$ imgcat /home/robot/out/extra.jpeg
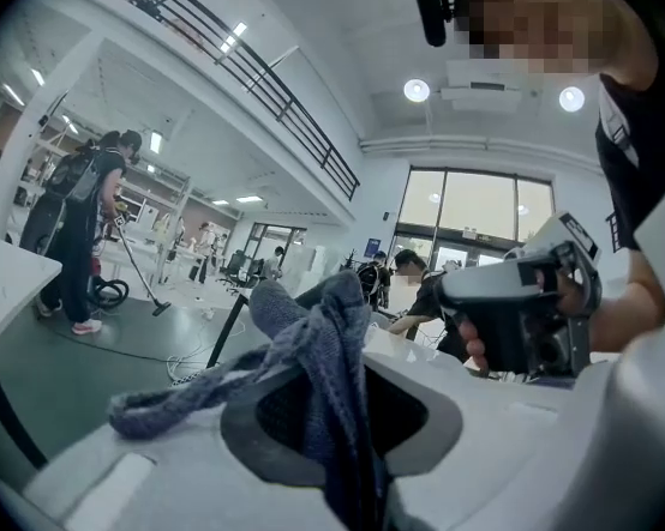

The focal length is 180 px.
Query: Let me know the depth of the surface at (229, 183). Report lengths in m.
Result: 4.48 m or so.
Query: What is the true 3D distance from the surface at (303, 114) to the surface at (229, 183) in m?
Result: approx 2.92 m
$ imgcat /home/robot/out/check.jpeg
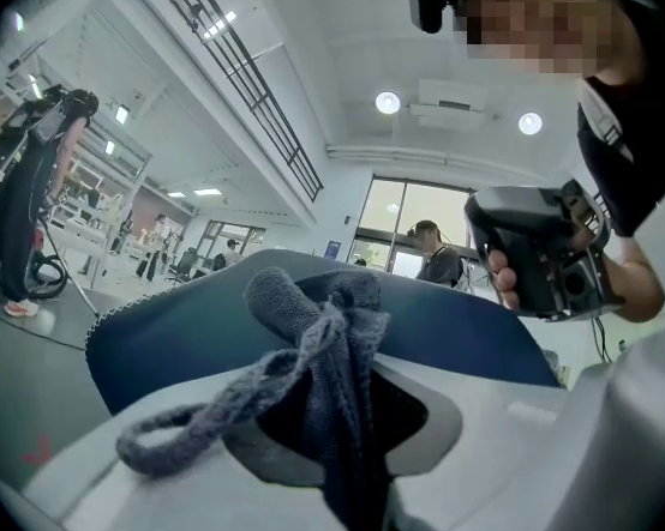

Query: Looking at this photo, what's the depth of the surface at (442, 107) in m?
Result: Depth: 2.71 m.
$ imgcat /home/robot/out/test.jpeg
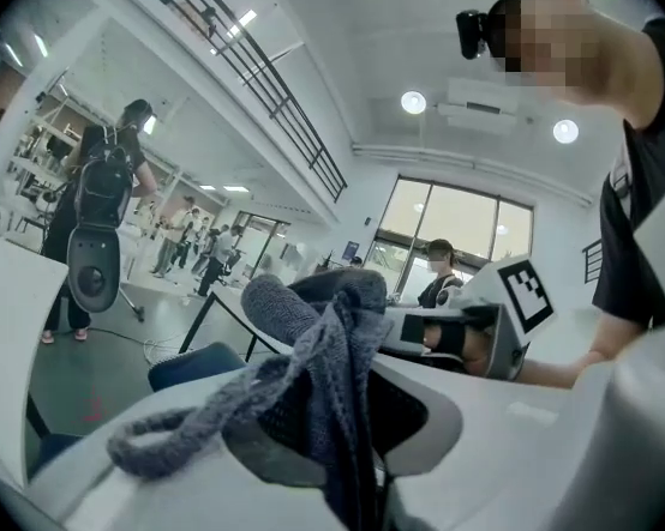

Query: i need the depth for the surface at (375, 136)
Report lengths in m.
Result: It's roughly 4.47 m from the lens.
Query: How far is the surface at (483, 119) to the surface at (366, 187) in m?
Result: Looks like 3.16 m.
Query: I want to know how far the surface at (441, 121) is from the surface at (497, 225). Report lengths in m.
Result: Around 2.72 m, point to point.
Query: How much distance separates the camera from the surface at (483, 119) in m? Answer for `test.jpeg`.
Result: The camera is 2.35 m from the surface at (483, 119).
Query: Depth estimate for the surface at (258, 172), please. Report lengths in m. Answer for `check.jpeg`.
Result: It's roughly 2.68 m from the lens.
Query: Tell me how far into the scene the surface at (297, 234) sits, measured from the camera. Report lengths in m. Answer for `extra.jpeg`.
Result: About 5.74 m.
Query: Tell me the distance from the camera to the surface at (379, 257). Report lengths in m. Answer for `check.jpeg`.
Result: I'd say 4.03 m.
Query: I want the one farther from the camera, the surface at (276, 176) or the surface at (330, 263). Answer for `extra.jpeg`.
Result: The surface at (330, 263) is the more distant one.
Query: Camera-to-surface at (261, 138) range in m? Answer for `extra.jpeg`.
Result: Roughly 2.17 m from the viewpoint.
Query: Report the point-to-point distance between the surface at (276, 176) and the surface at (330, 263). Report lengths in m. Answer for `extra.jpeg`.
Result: 2.20 m or so.
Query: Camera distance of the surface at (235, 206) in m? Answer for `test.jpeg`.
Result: I'd estimate 6.63 m.
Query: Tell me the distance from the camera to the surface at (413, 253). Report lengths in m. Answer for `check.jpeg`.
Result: I'd estimate 3.81 m.
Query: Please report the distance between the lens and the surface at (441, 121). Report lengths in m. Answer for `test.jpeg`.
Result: 3.04 m from the camera.
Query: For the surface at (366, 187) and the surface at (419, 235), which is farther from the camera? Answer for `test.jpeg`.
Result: It's the surface at (366, 187).
